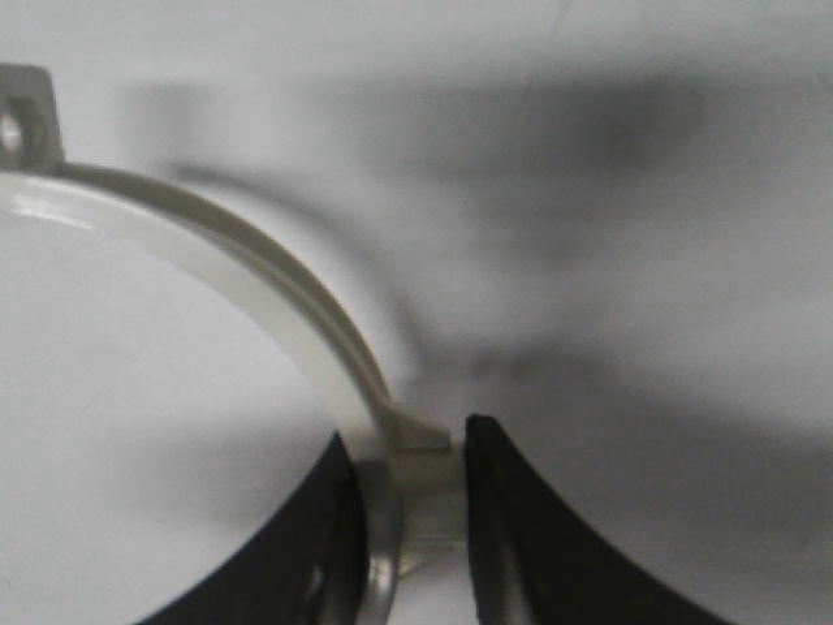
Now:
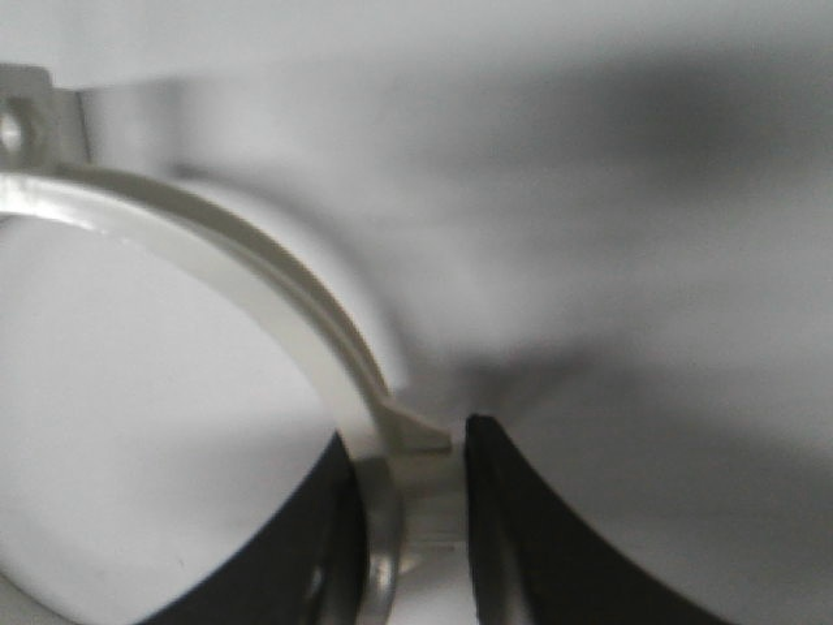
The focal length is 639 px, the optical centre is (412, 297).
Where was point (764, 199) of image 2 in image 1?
[534, 284]
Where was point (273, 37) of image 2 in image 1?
[112, 108]
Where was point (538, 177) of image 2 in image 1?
[349, 252]
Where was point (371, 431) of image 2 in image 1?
moved
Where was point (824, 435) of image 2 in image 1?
[582, 483]
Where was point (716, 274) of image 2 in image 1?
[496, 343]
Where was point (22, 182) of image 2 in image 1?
moved
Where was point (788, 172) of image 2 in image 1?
[553, 263]
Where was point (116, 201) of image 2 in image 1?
moved
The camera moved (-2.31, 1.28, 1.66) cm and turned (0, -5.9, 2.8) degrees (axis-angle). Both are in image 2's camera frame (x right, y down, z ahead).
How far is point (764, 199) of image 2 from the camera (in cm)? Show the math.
Match in image 1: (534, 284)
Lens distortion: small
With the camera's turn undone = (534, 284) rotated by (0, 5.9, -2.8) degrees = (603, 276)
Parallax in x = 603 - 764 = -161 px
Pixels from centre = 603 - 412 = 191 px
Depth = (focal length * move right - pixels from centre * move ahead) / parallax = (639 * (-2.31) - 191 * 1.66) / (-161) = (-1476.09 - 317.06) / (-161) = -1793.15 / (-161) = 11.1 cm
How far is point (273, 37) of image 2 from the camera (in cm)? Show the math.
Match in image 1: (112, 108)
Lens distortion: small
With the camera's turn undone = (112, 108) rotated by (0, 5.9, -2.8) degrees = (181, 129)
Parallax in x = 181 - 273 = -92 px
Pixels from centre = 181 - 412 = -231 px
Depth = (focal length * move right - pixels from centre * move ahead) / parallax = (639 * (-2.31) - (-231) * 1.66) / (-92) = (-1476.09 - (-383.46)) / (-92) = -1092.63 / (-92) = 11.9 cm
